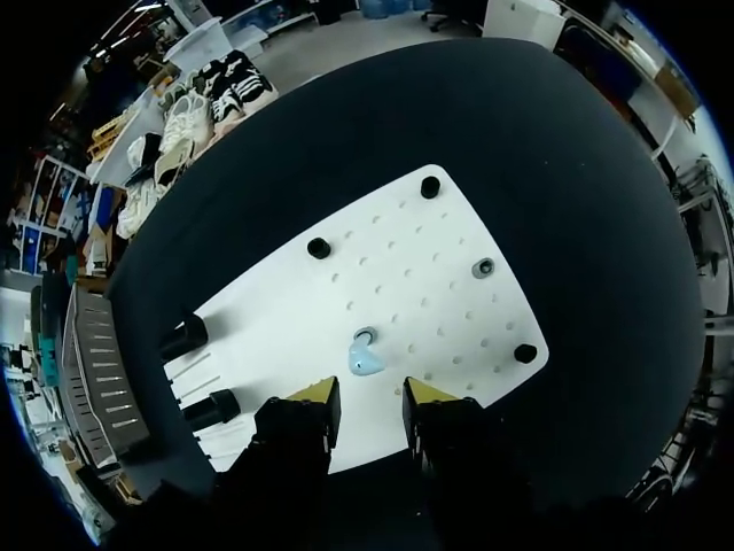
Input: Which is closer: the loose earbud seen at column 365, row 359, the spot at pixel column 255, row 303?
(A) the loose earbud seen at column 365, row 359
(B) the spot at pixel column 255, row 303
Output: A
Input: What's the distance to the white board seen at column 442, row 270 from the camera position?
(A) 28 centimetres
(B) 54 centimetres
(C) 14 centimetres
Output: C
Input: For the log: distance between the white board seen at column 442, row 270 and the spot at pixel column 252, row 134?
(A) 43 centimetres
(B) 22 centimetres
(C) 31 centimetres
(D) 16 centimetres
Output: B
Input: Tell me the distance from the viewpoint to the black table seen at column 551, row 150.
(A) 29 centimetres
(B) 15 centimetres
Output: B
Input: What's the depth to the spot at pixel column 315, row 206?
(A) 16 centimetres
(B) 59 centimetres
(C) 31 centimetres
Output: A
